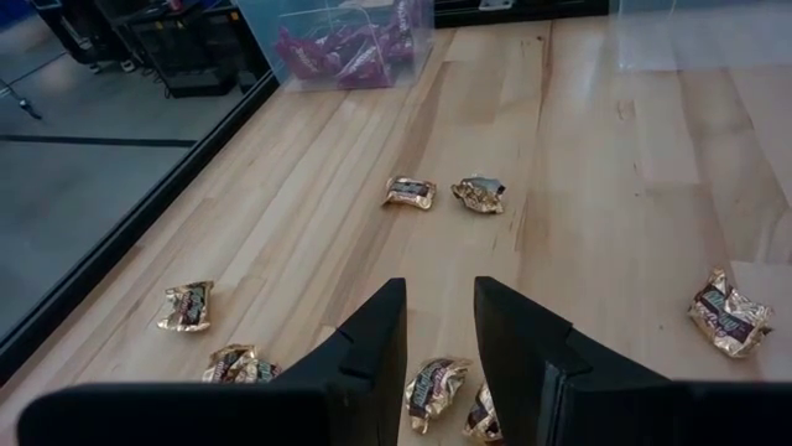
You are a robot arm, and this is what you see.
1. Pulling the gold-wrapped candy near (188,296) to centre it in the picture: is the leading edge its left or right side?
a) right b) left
a)
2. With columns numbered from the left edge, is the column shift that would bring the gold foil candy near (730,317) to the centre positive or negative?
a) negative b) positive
a)
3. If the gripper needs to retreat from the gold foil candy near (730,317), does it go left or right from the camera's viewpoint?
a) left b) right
a)
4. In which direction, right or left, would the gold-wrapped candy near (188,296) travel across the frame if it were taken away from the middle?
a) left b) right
a)
